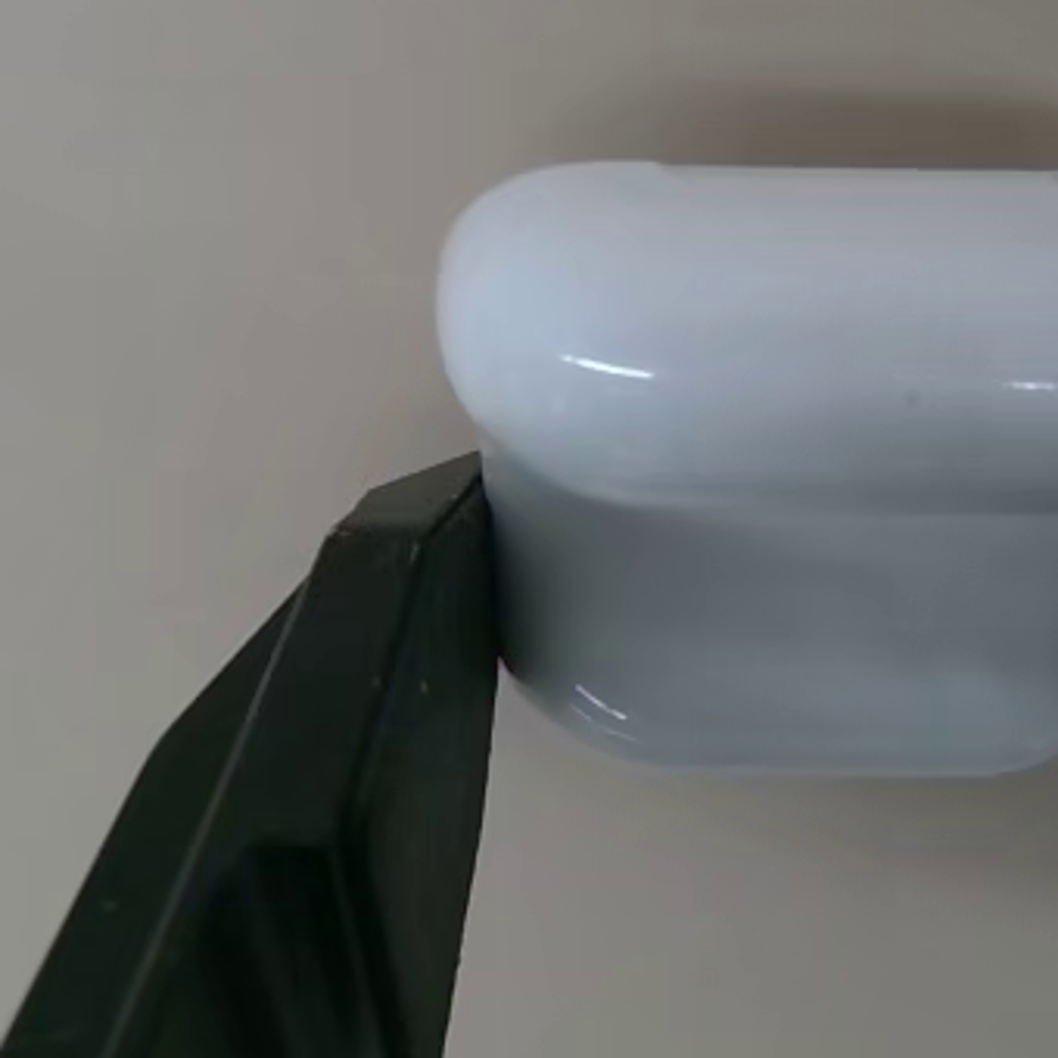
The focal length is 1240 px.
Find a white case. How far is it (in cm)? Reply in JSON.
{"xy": [851, 346], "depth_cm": 7.4}
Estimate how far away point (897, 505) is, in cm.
7.9
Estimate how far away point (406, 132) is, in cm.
8.7
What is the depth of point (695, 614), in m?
0.087
